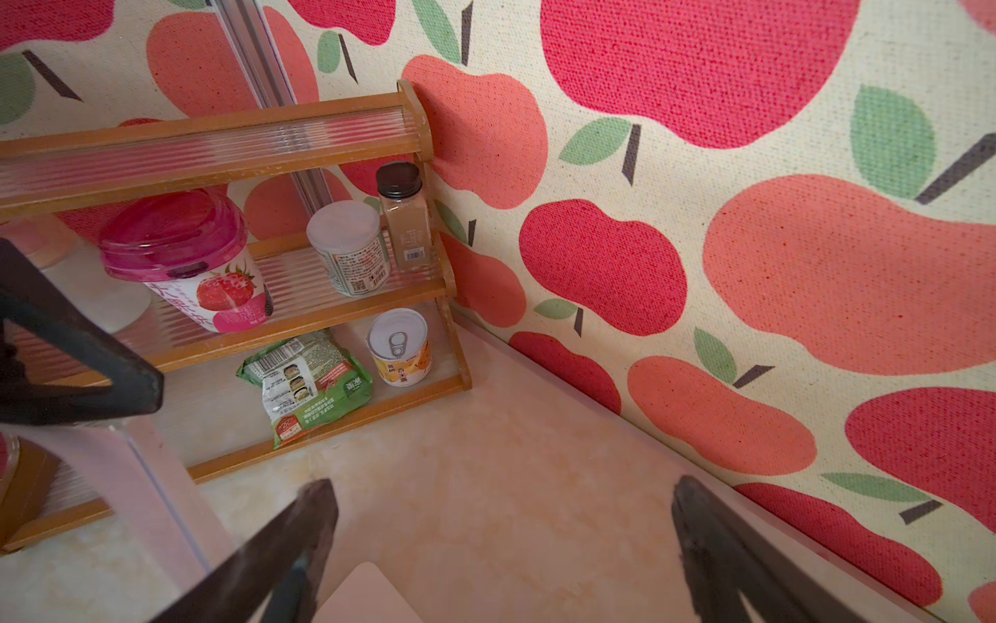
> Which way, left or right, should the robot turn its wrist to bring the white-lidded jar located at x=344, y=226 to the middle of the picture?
left
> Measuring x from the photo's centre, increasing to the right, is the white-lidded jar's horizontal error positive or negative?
negative
